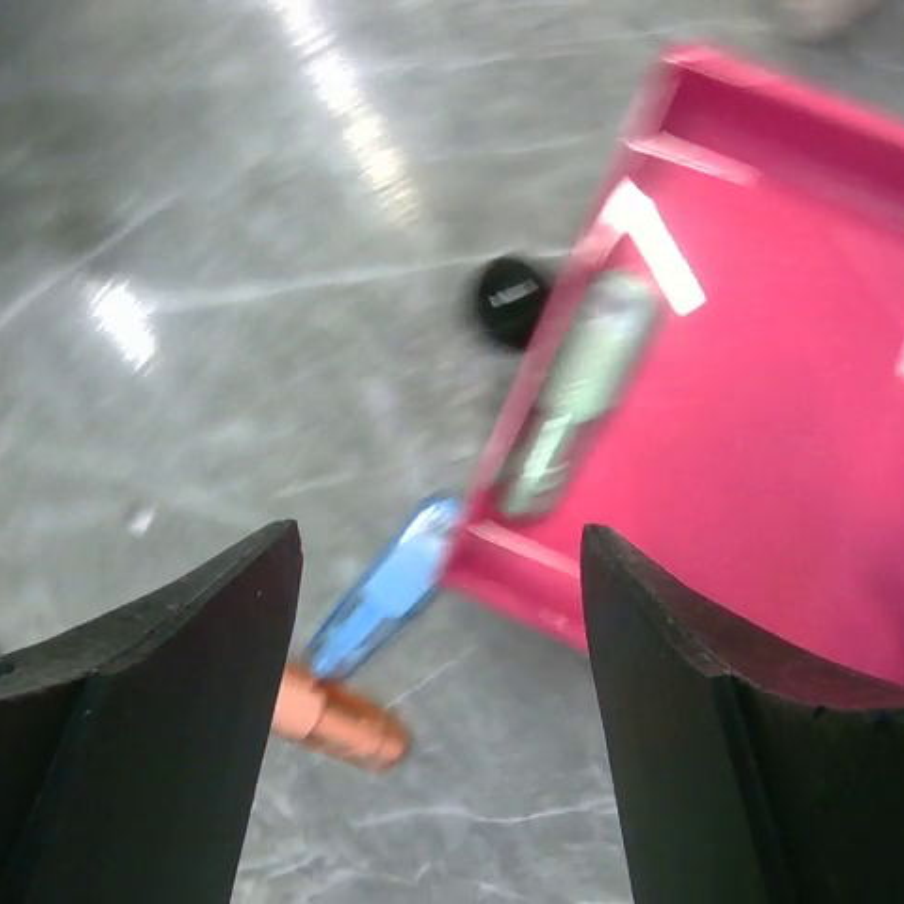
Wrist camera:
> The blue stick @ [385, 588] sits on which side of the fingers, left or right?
left
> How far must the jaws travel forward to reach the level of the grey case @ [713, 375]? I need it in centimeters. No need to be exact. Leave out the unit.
Grey case not visible.
